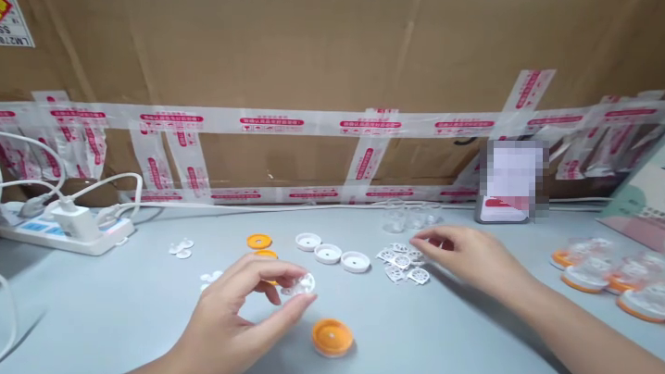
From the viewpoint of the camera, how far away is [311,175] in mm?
476

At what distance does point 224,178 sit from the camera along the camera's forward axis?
452 millimetres

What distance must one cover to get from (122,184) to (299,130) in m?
0.311

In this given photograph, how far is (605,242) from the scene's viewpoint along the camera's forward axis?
0.425m

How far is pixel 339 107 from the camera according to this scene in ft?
1.263

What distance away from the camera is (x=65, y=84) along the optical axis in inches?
12.33

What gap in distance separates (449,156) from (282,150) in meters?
0.258

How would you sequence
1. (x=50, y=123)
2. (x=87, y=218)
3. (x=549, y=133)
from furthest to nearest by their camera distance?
(x=549, y=133) → (x=50, y=123) → (x=87, y=218)

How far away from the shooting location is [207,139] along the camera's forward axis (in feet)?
1.264

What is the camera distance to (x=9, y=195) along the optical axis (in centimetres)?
38.3

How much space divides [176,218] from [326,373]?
13.25 inches

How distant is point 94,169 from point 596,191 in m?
0.878

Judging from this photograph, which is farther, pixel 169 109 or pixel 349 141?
pixel 349 141

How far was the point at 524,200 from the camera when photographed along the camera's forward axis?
492 mm

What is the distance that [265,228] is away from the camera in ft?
1.386

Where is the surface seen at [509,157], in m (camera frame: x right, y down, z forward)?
(0.258, -0.059, 0.489)

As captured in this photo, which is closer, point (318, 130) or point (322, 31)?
point (322, 31)

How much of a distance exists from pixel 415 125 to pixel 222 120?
26.5cm

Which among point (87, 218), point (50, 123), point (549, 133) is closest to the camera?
point (87, 218)

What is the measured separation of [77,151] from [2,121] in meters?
0.102

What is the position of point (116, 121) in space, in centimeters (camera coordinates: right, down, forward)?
(-29.1, -11.7, 34.9)

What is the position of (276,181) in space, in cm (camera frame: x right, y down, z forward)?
(-9.4, -1.2, 47.2)

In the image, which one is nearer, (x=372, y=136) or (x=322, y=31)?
(x=322, y=31)
